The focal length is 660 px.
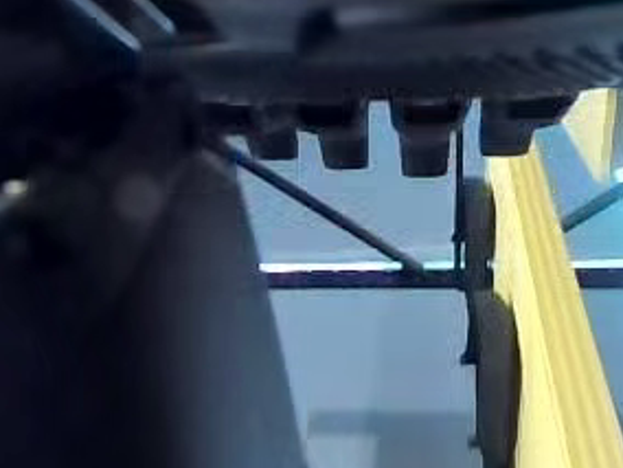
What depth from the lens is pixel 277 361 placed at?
80 mm

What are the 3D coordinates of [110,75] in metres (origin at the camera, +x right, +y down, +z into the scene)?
(-0.018, -0.014, 0.058)

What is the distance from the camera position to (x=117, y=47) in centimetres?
5.8

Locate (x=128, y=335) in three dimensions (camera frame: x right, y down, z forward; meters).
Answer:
(-0.015, 0.009, 0.057)

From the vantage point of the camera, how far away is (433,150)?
114 millimetres

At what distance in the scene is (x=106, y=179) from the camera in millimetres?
52

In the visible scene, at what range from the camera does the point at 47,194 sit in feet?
0.16

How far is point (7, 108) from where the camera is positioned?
0.06m

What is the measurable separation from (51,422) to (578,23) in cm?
5.5

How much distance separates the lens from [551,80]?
64 millimetres

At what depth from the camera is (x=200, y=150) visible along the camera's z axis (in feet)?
0.20

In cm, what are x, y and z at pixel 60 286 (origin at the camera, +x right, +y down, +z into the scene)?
(-1.9, 0.4, 5.0)

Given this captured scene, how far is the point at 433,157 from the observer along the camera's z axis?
12.1 centimetres

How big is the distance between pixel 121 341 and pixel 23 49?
0.086 ft
